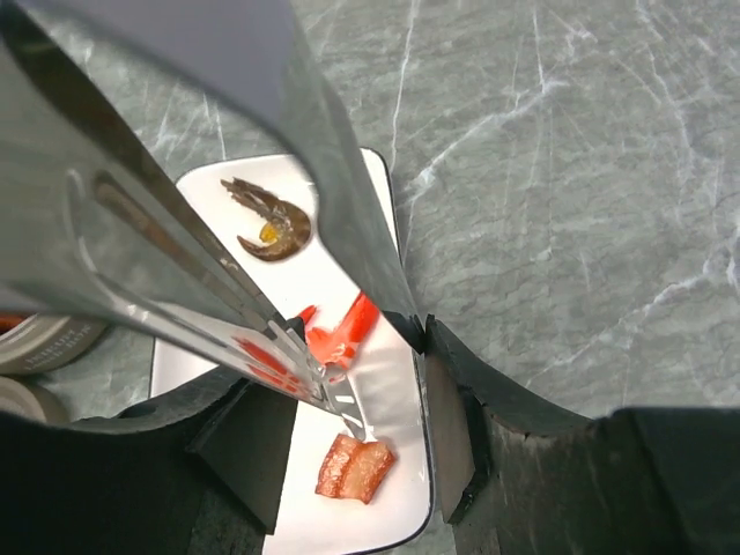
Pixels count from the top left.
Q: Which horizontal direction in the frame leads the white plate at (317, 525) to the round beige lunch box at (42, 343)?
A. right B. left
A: B
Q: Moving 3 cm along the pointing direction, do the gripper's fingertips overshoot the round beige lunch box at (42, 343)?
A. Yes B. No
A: B
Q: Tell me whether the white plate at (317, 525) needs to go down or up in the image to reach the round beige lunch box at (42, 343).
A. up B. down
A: A
